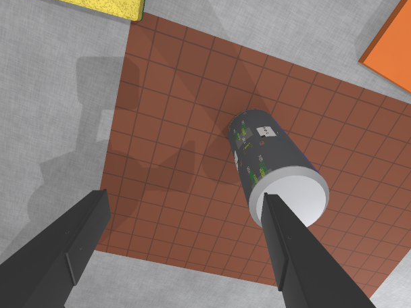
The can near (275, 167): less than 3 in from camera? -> No
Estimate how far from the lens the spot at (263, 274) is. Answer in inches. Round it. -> 15 in
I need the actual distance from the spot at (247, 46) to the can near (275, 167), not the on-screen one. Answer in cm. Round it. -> 14 cm
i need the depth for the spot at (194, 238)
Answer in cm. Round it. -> 36 cm
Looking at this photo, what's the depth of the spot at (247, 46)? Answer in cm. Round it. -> 26 cm
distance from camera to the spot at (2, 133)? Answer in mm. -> 289 mm
